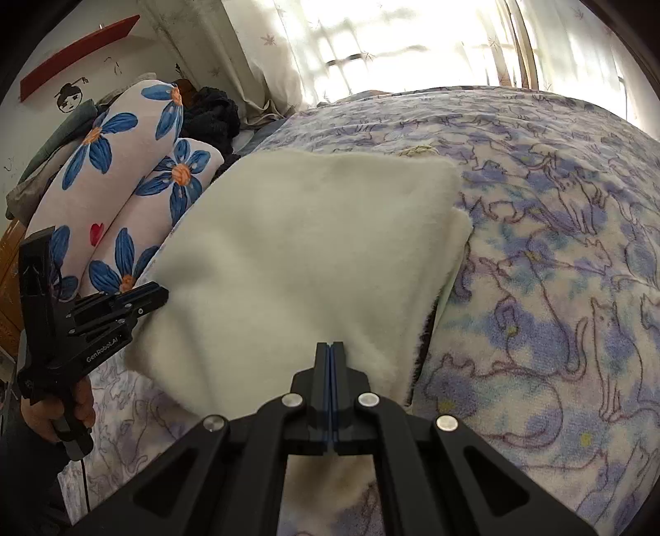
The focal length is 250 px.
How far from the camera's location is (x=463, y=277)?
198mm

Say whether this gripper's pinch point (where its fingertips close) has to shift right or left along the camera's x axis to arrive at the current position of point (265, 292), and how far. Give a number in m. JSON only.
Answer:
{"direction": "left", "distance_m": 0.044}

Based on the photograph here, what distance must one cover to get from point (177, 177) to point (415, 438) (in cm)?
72.6

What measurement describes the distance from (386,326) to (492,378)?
3.98 inches

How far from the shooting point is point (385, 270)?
134mm

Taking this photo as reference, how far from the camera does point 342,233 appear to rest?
169 mm

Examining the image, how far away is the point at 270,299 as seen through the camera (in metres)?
0.159

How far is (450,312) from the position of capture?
7.34 inches

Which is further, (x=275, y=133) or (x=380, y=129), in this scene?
(x=275, y=133)

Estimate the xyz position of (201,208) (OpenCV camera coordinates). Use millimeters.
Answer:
(-143, -85, 246)

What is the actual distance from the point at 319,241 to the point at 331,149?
0.362m

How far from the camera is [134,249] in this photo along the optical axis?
46.1cm

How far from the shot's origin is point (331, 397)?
0.083 m

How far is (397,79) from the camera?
2.359ft

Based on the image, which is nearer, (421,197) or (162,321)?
(421,197)

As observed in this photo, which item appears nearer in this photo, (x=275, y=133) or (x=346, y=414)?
(x=346, y=414)

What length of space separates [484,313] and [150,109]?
0.761 meters

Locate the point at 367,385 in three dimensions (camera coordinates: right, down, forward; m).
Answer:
(0.014, 0.038, 0.090)

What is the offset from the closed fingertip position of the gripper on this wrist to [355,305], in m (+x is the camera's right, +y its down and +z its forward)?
(0.012, -0.025, 0.003)

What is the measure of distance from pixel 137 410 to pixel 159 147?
0.601 meters

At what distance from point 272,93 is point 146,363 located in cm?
112.5

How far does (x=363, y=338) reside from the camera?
0.123m

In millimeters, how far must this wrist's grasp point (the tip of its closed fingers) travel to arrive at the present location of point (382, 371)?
30

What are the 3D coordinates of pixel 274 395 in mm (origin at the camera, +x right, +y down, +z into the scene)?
(-29, 58, 120)

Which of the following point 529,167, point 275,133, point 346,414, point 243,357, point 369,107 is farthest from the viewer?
point 275,133

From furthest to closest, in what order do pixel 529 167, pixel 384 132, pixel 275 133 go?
pixel 275 133 > pixel 384 132 > pixel 529 167

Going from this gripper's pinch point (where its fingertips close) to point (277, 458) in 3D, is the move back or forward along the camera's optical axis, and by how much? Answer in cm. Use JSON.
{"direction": "back", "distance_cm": 7.5}
